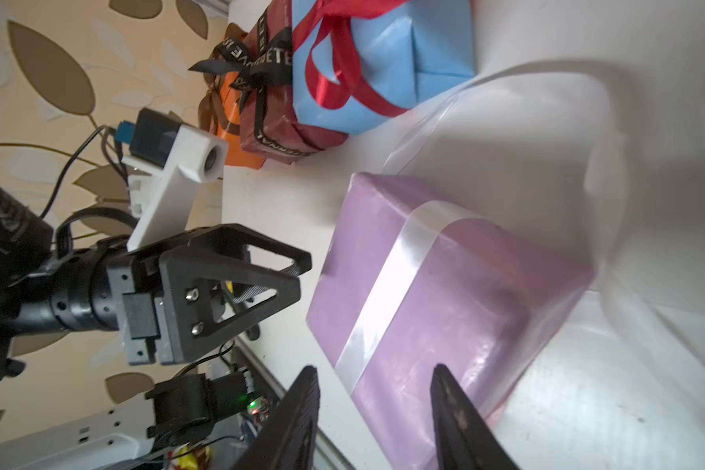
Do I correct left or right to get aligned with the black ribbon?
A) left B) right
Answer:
A)
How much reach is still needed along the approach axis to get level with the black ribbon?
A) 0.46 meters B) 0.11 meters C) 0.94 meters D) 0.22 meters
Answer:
D)
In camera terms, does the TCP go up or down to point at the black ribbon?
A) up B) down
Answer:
A)
